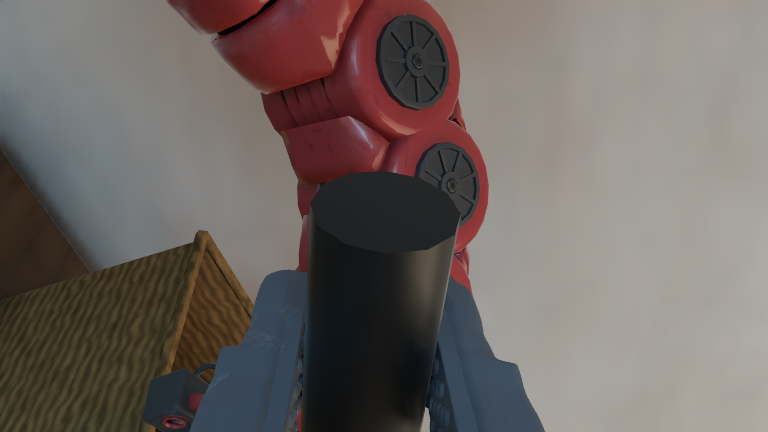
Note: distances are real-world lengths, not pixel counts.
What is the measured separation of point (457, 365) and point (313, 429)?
3.1 cm

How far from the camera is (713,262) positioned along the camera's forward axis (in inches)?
29.73

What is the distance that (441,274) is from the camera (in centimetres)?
11.4

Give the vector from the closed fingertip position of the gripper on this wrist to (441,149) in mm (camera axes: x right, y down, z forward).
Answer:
(30, -52, 150)

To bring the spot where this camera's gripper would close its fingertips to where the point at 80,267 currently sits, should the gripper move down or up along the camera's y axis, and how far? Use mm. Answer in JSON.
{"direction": "down", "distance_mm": 30}

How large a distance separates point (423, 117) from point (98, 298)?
33.0 cm

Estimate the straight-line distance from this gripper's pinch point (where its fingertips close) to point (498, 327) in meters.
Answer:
0.66

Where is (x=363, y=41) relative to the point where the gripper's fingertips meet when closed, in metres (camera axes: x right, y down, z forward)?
(-0.004, -0.095, 0.126)

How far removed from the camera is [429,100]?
0.31 m

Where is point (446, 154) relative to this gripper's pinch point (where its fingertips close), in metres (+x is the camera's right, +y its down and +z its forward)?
(0.033, -0.050, 0.154)

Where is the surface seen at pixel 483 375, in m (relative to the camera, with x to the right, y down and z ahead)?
(0.018, 0.028, 0.124)

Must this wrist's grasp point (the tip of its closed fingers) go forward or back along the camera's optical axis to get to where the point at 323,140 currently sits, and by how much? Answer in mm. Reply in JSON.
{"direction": "forward", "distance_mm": 152}

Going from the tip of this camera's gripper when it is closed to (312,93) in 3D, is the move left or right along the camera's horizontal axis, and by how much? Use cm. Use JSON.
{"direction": "left", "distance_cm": 2.8}

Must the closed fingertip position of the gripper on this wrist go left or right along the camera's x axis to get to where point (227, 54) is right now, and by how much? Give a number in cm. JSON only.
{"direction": "left", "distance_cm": 6.3}

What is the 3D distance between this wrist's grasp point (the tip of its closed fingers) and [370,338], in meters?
0.05

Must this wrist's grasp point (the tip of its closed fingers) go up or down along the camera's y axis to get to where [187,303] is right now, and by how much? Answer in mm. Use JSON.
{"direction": "down", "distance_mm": 39}

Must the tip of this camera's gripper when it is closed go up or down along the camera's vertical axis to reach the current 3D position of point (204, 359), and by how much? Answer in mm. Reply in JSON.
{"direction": "down", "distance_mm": 107}

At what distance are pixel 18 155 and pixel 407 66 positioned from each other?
1.688 ft

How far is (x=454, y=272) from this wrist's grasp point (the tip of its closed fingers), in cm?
16.4

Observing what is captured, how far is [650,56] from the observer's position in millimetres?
626
